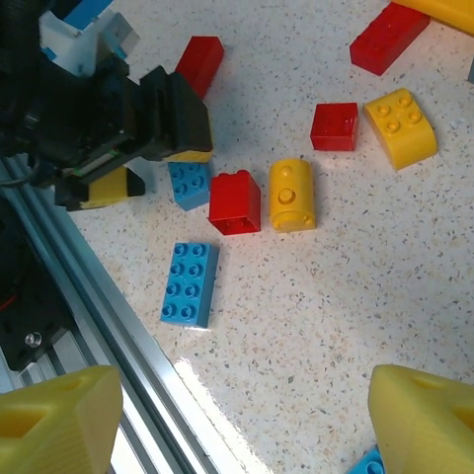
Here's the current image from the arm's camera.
Q1. wondering how long the small yellow plastic brick located at <402, 128> is
Round it.
A1. approx. 2 inches

Q2. From where this photo was taken, how far away is the small yellow plastic brick located at <402, 128>? Round it.
A2. approx. 11 inches

